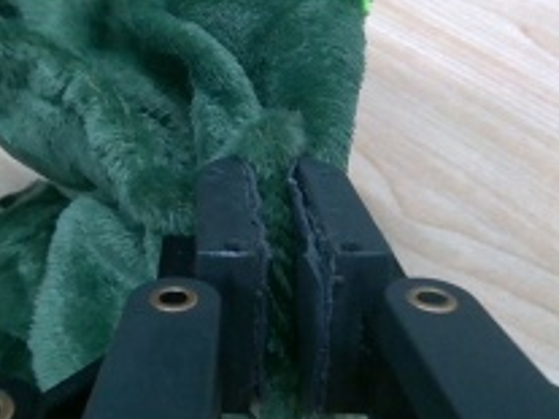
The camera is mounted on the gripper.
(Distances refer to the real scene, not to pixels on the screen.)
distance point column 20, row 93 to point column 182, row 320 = 87 millimeters
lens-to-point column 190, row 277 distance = 80 millimeters
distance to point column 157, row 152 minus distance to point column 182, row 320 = 42 millimeters
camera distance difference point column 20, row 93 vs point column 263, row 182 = 30 millimeters
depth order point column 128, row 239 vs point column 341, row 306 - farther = Point column 128, row 239
